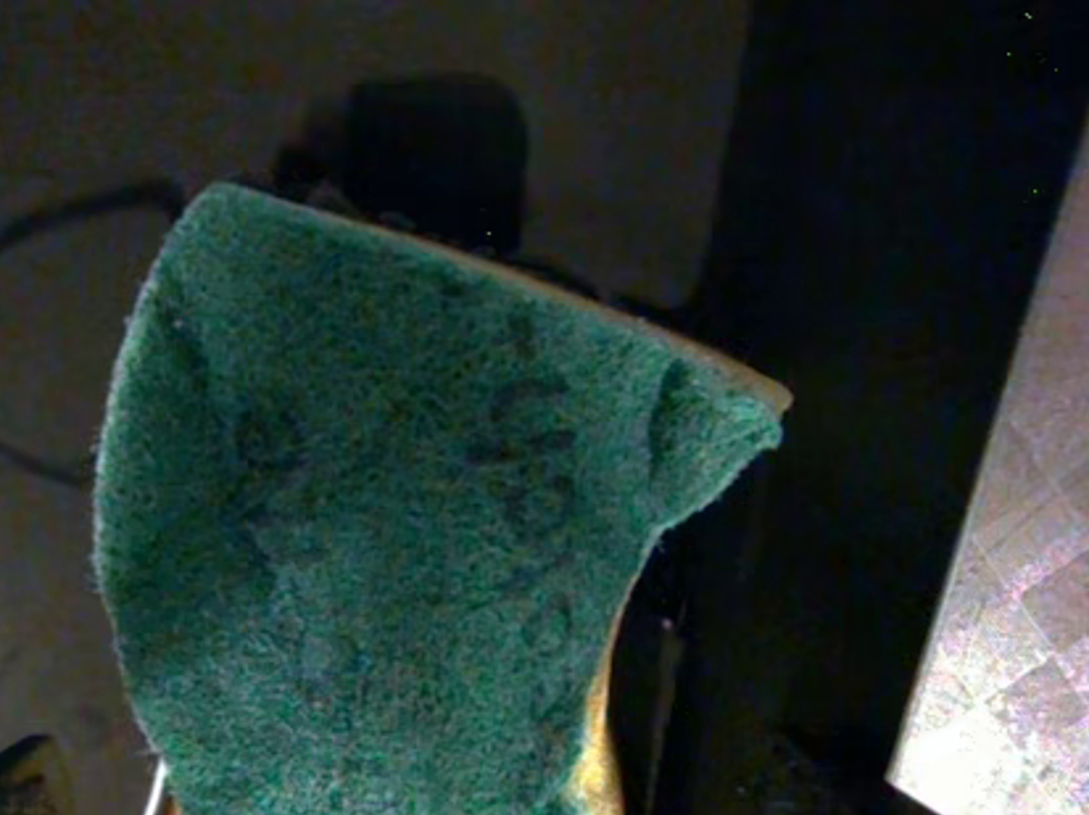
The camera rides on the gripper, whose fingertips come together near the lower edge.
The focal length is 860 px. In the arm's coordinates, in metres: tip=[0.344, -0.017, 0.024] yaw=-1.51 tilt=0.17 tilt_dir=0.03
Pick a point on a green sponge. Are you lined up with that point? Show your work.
Green sponge: at (388, 581)
Spot straight below the gripper: (412, 771)
Offset right in the image ≈ -0.003 m
Offset up in the image ≈ 0.022 m
Image right, in the arm's axes = (cos(yaw), sin(yaw)) = (cos(-1.51), sin(-1.51)) = (0.061, -0.998)
Image up, in the arm's axes = (-sin(yaw), cos(yaw)) = (0.998, 0.061)
Move = offset right × image right + offset up × image up = -0.003 × (0.061, -0.998) + 0.022 × (0.998, 0.061) = (0.022, 0.004) m
Goal = tip + move = (0.344, -0.017) + (0.022, 0.004) = (0.366, -0.013) m
Length of the move = √(0.022² + 0.004²) = 0.022 m
Lined up (within 0.02 m)? 0.022 ≥ 0.02, so no
